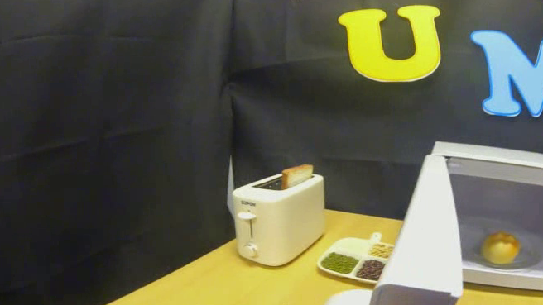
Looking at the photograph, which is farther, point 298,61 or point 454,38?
point 298,61

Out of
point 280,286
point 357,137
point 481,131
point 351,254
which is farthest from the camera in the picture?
point 357,137

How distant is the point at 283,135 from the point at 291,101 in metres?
0.139

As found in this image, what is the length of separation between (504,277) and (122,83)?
1026 mm

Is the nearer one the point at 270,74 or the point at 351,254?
the point at 351,254

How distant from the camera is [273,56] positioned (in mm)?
918

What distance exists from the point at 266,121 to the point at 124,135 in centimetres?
47.6

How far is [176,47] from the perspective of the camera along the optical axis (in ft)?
2.666

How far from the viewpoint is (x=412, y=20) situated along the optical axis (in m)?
0.650

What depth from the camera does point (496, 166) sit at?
0.889 ft

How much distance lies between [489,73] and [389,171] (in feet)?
1.532

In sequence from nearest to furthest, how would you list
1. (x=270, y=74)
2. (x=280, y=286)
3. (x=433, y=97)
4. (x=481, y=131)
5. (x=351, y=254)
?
(x=280, y=286) < (x=351, y=254) < (x=481, y=131) < (x=433, y=97) < (x=270, y=74)

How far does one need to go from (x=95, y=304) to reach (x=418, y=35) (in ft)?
4.441

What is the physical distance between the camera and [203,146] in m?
0.915

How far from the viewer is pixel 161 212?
31.56 inches

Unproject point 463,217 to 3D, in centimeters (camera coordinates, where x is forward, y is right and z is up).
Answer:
(47.8, 42.7, -14.3)

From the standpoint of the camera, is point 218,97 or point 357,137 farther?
point 218,97

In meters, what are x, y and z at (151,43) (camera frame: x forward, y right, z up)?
(0.746, -0.378, 0.422)

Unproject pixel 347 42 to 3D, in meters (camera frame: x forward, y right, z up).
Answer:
(0.780, 0.229, 0.415)

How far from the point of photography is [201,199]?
0.913 metres

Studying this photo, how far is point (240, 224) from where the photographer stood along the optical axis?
0.505 meters

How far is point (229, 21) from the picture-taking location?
3.133 feet

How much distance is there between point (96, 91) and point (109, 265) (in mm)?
592
